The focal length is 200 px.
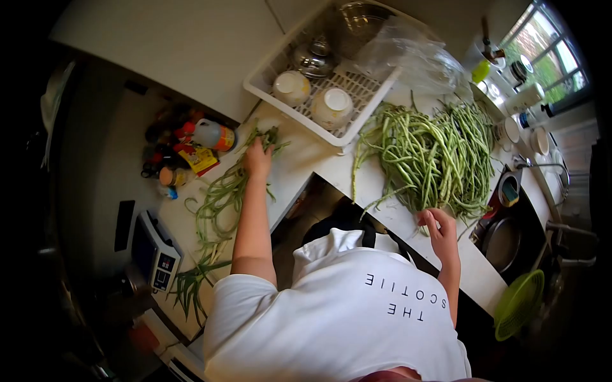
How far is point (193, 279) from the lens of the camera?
706 millimetres

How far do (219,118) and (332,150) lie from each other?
38.1cm

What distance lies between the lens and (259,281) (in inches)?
11.31

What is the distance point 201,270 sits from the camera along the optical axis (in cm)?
68.4

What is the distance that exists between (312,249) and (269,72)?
53.8 centimetres

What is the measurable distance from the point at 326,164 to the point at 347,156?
0.067 metres

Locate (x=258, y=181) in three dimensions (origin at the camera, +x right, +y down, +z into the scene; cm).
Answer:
(-12.4, -1.6, 48.5)

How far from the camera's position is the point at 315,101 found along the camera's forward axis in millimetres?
470

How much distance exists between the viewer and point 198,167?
668 millimetres

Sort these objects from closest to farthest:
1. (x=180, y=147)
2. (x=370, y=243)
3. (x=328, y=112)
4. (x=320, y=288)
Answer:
(x=320, y=288)
(x=370, y=243)
(x=328, y=112)
(x=180, y=147)

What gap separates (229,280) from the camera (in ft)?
0.887

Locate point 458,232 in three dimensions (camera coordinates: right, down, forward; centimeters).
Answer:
(48.5, 14.4, 47.2)

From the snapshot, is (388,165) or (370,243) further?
(388,165)

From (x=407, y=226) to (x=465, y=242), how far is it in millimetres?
238

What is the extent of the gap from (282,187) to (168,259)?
63.7cm

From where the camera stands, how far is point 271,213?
611mm

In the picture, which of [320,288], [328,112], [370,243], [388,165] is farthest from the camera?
[388,165]

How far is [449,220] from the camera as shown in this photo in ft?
1.017

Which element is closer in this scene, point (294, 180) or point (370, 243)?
point (370, 243)

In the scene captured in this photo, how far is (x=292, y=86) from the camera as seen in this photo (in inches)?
19.15

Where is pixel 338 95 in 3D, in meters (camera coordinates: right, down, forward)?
(0.075, -0.222, 0.429)

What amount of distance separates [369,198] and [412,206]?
13.3 centimetres

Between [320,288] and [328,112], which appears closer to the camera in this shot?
[320,288]
